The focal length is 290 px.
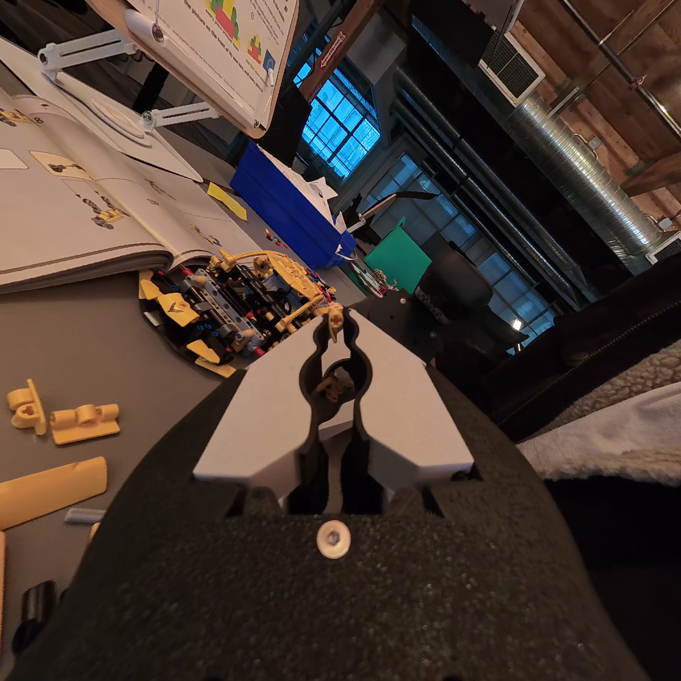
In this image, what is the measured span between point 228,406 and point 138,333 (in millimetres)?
158

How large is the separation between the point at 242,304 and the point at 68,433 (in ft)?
0.50

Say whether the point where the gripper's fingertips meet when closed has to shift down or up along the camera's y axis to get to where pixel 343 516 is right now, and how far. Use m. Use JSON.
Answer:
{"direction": "down", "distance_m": 0.047}

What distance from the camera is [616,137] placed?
3216mm

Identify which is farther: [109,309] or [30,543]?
[109,309]

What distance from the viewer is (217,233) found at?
1.318 feet

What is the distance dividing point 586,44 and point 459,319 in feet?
14.55

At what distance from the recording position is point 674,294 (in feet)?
0.85

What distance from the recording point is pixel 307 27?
15.243 ft

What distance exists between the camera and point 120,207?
0.22 m

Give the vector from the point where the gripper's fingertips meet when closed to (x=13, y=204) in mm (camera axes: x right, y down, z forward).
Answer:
(-195, -67, 18)

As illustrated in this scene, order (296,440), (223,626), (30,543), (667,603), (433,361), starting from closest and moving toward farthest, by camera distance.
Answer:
(223,626) → (296,440) → (30,543) → (667,603) → (433,361)

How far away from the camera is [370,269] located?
155.1 centimetres

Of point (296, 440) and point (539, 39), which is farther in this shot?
point (539, 39)

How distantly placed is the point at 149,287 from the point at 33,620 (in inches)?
7.17

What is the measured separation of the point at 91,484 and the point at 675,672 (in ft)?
0.95

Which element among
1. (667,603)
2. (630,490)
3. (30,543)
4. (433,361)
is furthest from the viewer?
(433,361)

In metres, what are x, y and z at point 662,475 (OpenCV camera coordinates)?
(0.207, 0.087, 0.184)

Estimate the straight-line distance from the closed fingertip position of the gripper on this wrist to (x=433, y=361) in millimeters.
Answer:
277

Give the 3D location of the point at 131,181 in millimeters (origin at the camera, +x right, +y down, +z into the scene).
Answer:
(-203, -154, 277)

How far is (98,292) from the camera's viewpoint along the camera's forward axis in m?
0.20

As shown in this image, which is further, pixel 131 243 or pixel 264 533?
pixel 131 243

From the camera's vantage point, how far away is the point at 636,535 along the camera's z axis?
0.614ft

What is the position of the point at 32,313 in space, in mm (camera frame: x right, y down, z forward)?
(-167, -15, 155)

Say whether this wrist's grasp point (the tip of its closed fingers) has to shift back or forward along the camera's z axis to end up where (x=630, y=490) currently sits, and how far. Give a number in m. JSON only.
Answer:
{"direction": "forward", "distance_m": 0.048}

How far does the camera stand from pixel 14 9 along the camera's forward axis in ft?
5.77

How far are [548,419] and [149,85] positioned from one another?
8.824 ft
